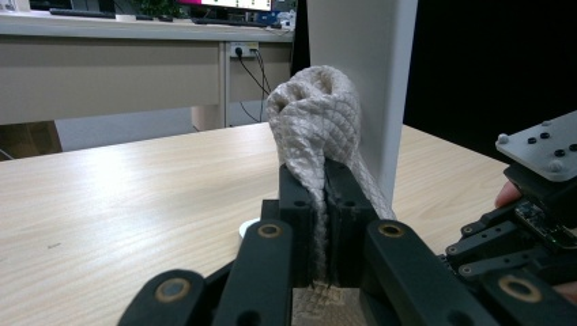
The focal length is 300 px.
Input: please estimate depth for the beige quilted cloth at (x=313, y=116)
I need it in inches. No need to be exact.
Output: Roughly 4 inches.
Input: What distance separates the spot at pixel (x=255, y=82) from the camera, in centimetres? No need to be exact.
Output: 178 centimetres, roughly.
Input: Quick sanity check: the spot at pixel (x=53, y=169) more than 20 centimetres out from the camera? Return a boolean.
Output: true
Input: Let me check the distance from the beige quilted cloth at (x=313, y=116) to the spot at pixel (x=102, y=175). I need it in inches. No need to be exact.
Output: Around 14 inches.
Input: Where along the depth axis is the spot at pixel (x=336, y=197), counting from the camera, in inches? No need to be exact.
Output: That's 3 inches.
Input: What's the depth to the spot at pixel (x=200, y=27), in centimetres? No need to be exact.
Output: 149 centimetres or so.
